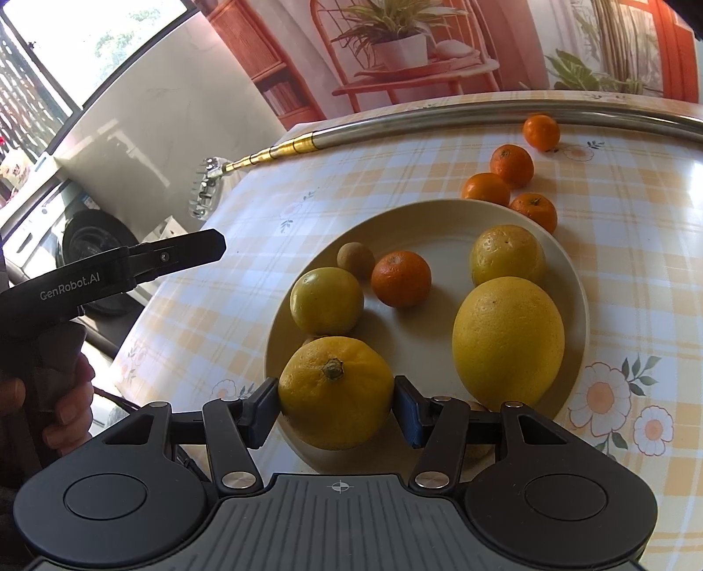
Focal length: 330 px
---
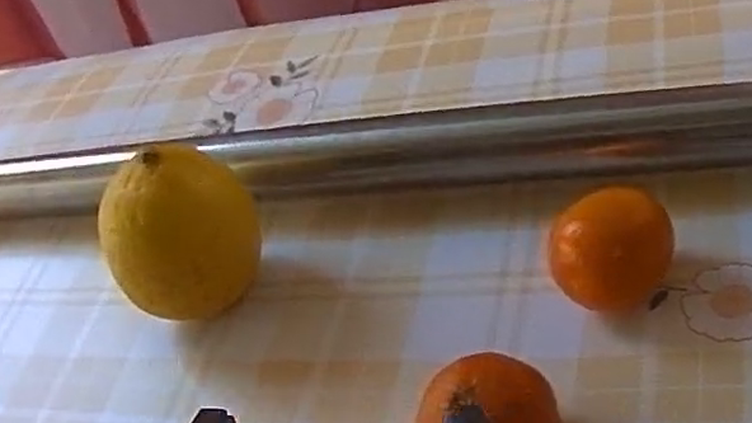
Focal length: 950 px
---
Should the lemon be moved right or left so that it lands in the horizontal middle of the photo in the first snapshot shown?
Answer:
Left
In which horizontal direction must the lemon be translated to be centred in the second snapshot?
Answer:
Right
